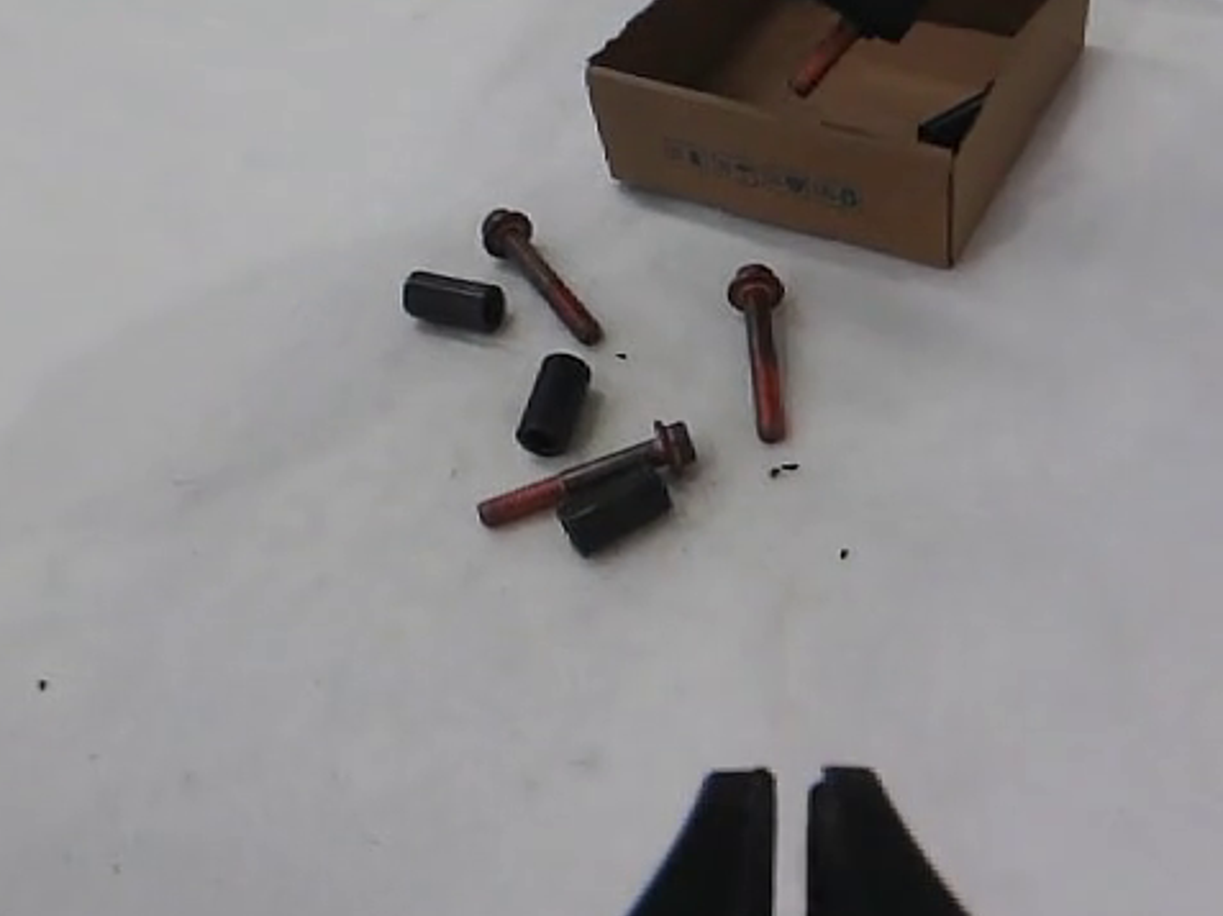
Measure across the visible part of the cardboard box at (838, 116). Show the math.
Real span ~ 16.7 cm
Opposite edges: (596, 116), (1037, 116)
Apparent span = 1037 - 596 = 441 px
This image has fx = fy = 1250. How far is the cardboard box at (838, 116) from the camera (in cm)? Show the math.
Distance from the camera = focal length * real span / apparent span = 1250 * 16.7 / 441 = 47.3 cm
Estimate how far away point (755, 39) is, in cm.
54.6
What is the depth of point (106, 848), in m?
0.356
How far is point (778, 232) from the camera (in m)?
0.476
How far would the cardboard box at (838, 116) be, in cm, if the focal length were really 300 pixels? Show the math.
Distance from the camera = focal length * real span / apparent span = 300 * 16.7 / 441 = 11.4 cm
